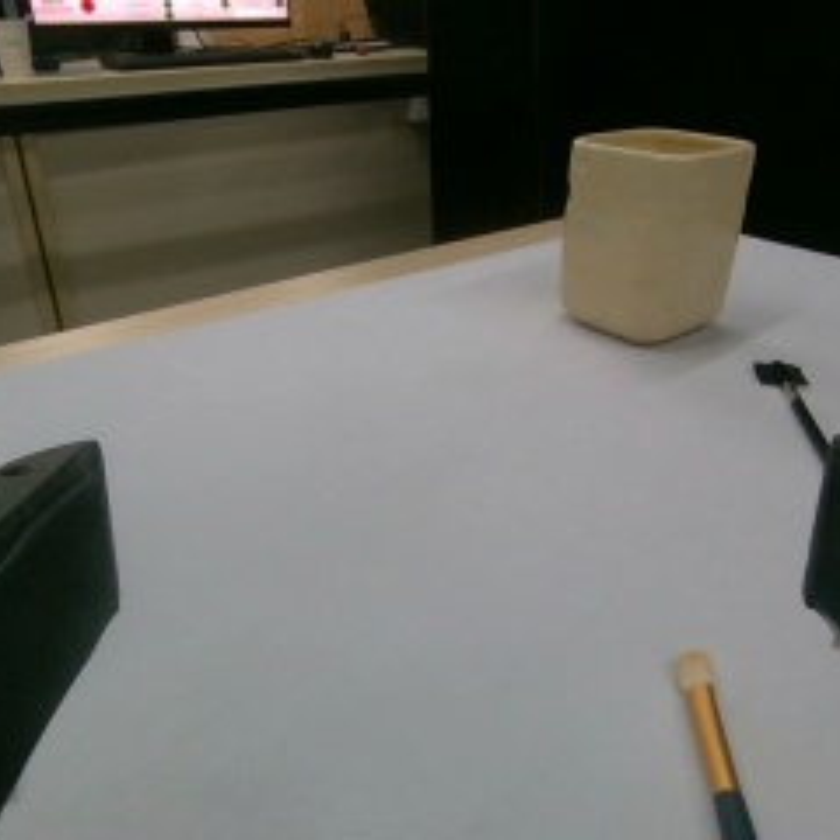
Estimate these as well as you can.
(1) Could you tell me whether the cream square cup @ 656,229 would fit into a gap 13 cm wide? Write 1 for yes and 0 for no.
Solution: 1
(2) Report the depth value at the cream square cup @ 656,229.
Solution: Its depth is about 41.1 cm.
